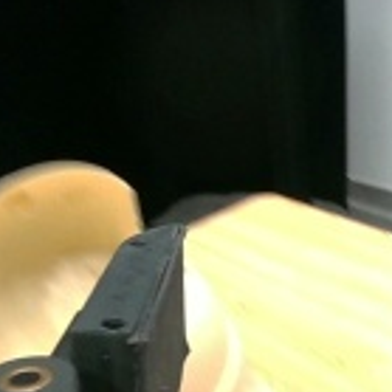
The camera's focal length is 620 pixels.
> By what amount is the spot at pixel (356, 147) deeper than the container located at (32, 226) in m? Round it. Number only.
1.7
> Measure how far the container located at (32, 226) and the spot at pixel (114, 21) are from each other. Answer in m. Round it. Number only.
1.2
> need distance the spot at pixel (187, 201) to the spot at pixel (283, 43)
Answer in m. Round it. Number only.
0.5
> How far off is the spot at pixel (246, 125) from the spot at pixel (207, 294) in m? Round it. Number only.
1.4
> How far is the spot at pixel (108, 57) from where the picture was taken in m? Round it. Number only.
1.4
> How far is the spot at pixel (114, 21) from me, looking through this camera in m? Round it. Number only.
1.4
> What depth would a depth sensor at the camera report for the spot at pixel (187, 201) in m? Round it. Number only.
1.7
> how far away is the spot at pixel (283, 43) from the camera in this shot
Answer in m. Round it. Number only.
1.5
